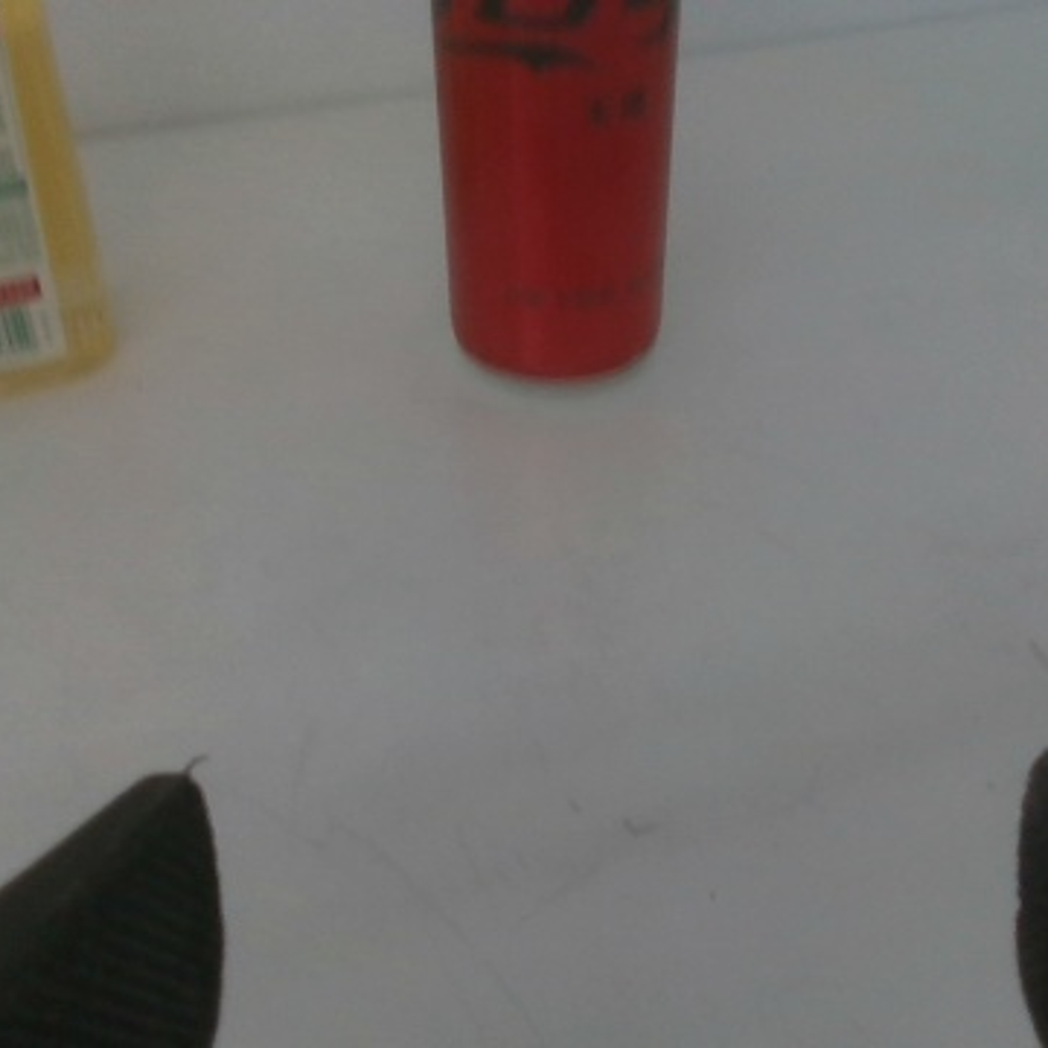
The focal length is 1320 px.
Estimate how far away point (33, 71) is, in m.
0.298
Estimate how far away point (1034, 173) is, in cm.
47.7
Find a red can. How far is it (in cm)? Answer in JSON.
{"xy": [557, 68], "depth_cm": 28.2}
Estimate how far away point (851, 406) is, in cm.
35.0
